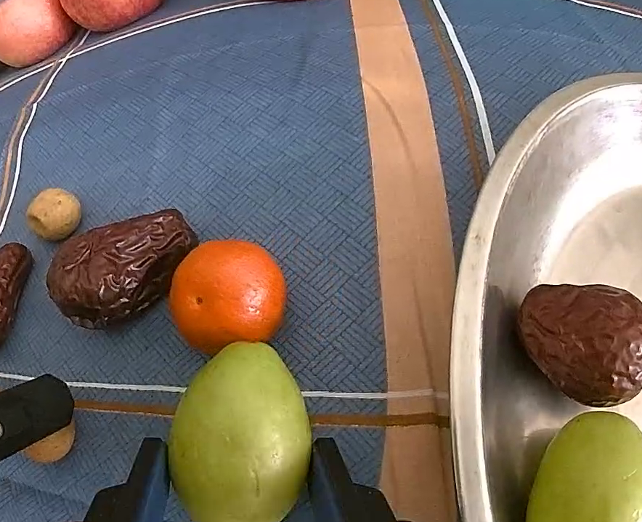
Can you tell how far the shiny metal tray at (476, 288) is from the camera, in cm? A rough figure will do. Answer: About 10 cm.
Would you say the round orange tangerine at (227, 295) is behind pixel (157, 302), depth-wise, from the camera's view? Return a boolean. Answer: False
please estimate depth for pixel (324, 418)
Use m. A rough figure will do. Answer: The depth is 0.12 m.
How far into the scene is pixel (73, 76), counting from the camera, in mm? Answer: About 228 mm from the camera.
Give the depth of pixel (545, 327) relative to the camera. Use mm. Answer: I'd estimate 109 mm.
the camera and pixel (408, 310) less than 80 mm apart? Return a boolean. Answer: False
